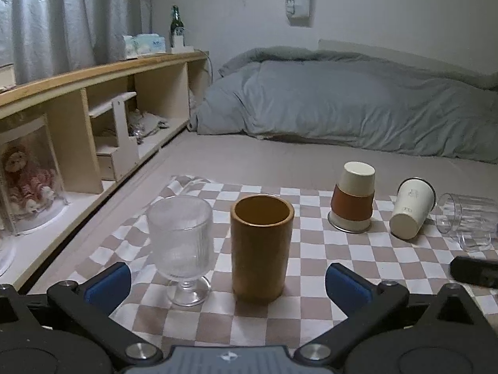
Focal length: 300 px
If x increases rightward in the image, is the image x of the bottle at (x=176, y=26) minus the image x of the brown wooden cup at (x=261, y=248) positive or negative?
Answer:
negative
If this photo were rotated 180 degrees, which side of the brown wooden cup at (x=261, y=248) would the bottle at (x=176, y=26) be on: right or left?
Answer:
right
